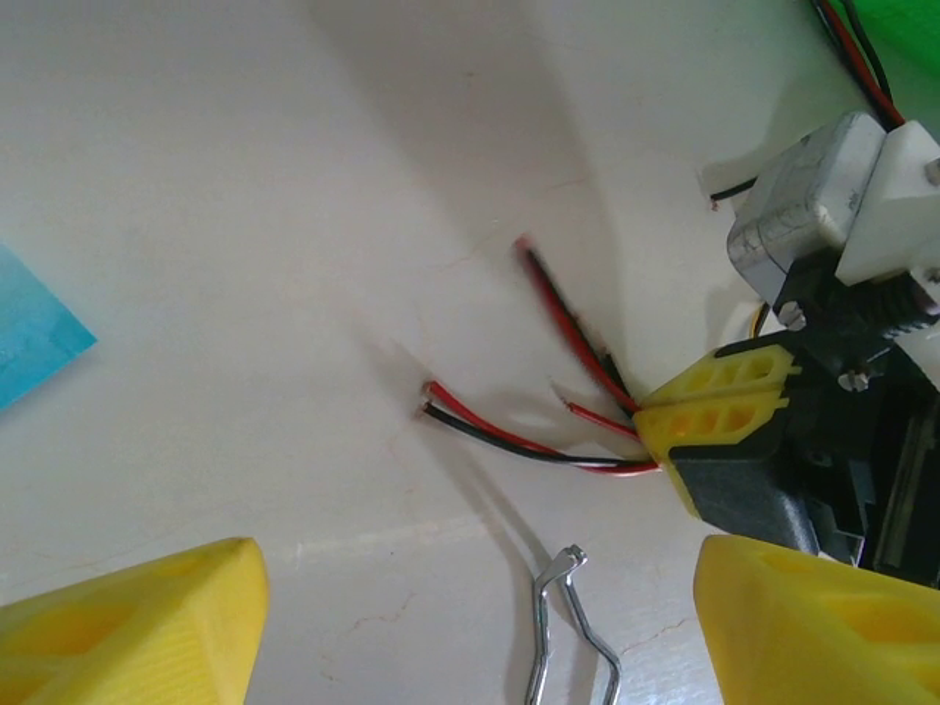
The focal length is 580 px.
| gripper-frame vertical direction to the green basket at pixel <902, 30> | up |
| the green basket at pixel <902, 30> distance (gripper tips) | 0.30 metres |
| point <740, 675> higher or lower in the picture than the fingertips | lower |
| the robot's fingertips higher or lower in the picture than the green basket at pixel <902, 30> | lower |
